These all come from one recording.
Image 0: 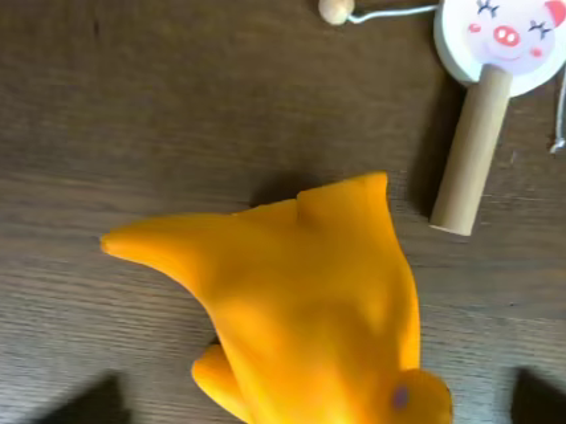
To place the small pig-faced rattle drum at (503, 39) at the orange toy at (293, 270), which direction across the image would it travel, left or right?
left
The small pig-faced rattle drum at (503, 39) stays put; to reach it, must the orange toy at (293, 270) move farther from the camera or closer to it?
farther
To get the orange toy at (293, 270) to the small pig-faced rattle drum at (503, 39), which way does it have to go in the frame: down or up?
up
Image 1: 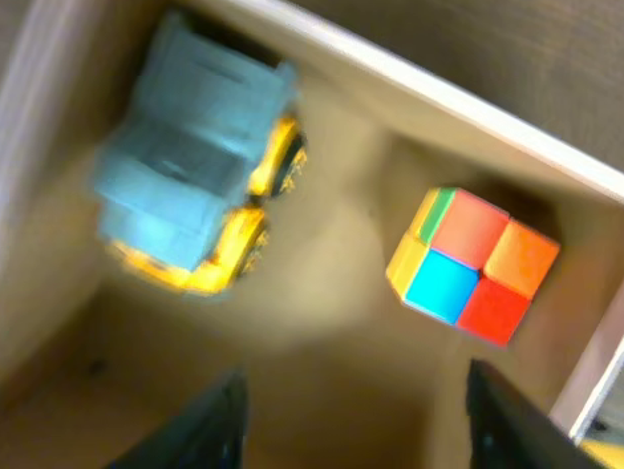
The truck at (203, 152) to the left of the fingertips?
yes
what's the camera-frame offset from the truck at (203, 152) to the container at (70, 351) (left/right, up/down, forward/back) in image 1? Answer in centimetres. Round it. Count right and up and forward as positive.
(-9, -9, +6)
